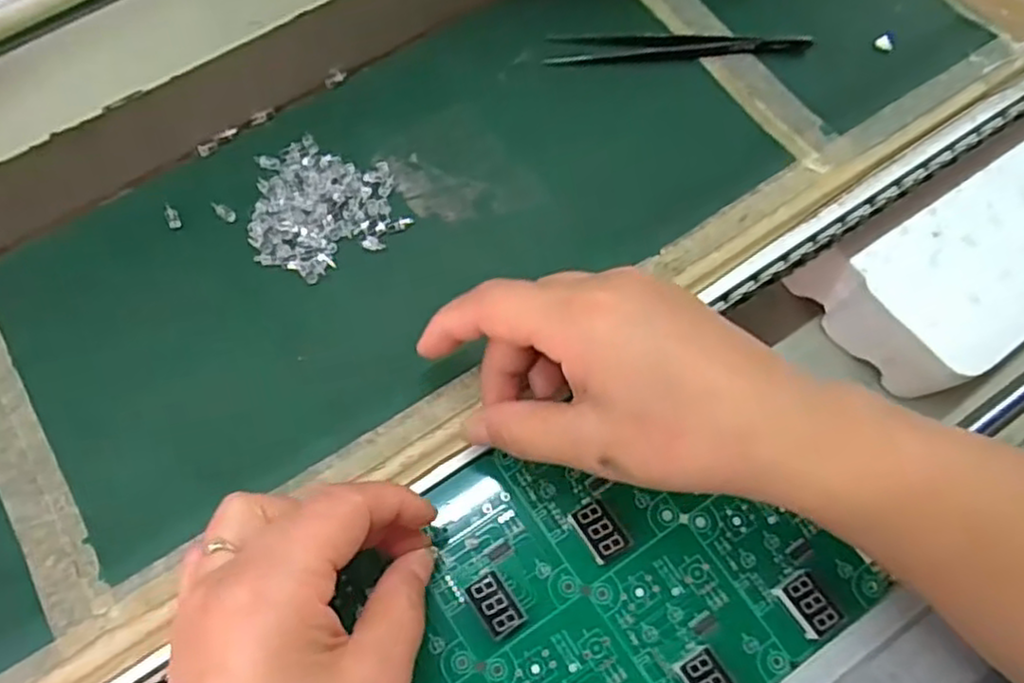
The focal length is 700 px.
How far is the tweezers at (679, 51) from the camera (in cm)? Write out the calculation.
Opposite edges: (557, 46), (813, 40)
Actual size across the line of sight ≈ 13.0 cm
Size in the image = sqrt((813 - 557)^2 + (46 - 40)^2) = 256 px
Distance from the camera = focal length * actual size / size in the image = 700 * 13.0 / 256 = 35.5 cm
